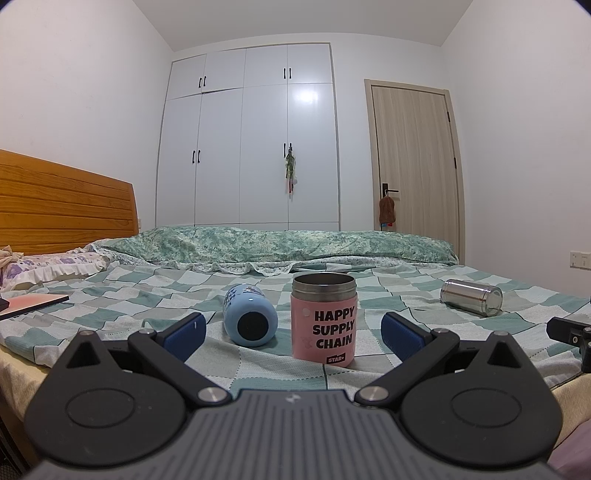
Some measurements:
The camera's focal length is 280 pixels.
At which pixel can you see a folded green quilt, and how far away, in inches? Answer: (281,245), 48 inches
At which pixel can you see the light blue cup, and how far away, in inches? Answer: (249,315), 15 inches
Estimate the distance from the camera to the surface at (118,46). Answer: 57 inches
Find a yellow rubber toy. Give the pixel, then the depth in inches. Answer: no yellow rubber toy in this image
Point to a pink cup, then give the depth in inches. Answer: (324,321), 12 inches
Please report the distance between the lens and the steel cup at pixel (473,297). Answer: 19 inches
